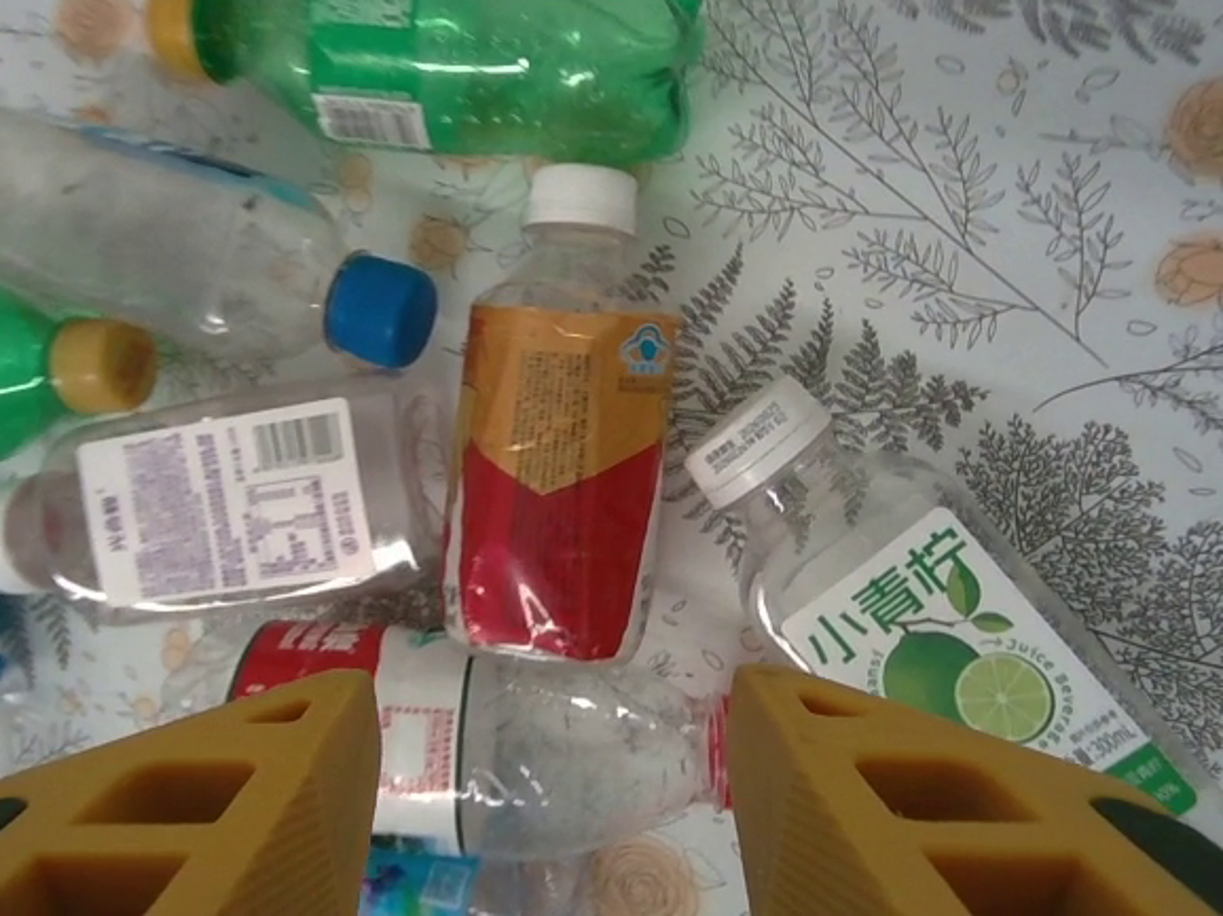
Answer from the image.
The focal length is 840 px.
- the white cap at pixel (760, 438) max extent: 3.9 centimeters
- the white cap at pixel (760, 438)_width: 1.9 centimeters
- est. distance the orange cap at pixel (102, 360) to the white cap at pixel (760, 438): 19.6 centimeters
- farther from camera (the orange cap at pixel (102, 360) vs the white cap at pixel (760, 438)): The orange cap
